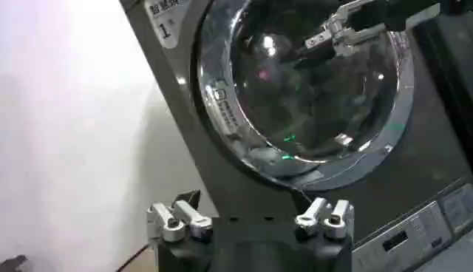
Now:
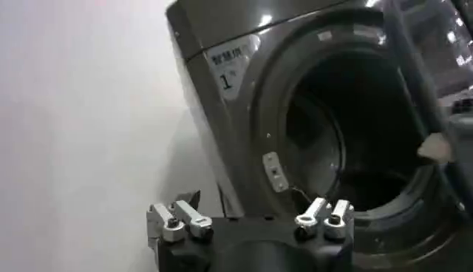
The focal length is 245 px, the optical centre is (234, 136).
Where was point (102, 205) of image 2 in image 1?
[85, 170]
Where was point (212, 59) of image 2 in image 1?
[150, 8]
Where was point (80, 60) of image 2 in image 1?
[44, 28]
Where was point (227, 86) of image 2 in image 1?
[166, 35]
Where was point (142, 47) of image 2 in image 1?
[108, 11]
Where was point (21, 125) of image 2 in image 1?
out of view
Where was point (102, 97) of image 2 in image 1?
[73, 66]
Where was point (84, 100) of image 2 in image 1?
[55, 69]
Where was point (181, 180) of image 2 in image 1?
[159, 142]
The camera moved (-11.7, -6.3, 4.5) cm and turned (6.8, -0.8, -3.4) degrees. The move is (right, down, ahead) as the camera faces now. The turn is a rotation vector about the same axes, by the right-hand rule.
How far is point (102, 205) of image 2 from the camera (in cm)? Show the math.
In image 1: (85, 170)
Lens distortion: small
Without the rotation = (85, 170) rotated by (-6.8, 0.8, 3.4) degrees = (84, 191)
Parallax in x = 84 − 102 = -18 px
Pixels from centre = 84 − 234 = -150 px
Depth = (focal length × move right − pixels from centre × move ahead) ÷ parallax = (245 × (-11.7) − (-150) × 4.5) ÷ (-18) = (-2866.5 − (-675)) ÷ (-18) = -2191.5 ÷ (-18) = 121.8 cm
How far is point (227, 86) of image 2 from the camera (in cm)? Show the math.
In image 1: (166, 35)
Lens distortion: small
Without the rotation = (166, 35) rotated by (-6.8, 0.8, 3.4) degrees = (177, 64)
Parallax in x = 177 − 227 = -50 px
Pixels from centre = 177 − 234 = -57 px
Depth = (focal length × move right − pixels from centre × move ahead) ÷ parallax = (245 × (-11.7) − (-57) × 4.5) ÷ (-50) = (-2866.5 − (-256.5)) ÷ (-50) = -2610 ÷ (-50) = 52.2 cm
